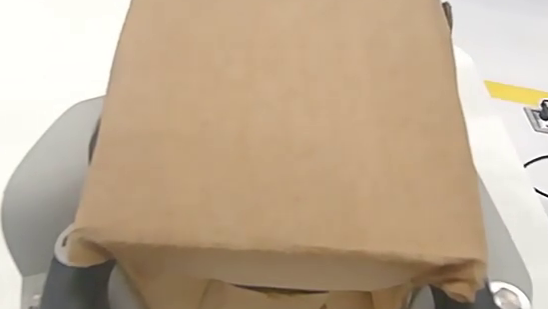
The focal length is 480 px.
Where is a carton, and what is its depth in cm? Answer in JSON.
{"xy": [279, 122], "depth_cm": 9.2}
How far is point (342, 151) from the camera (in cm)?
8.8
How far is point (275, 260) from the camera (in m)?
0.081
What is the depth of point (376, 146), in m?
0.089
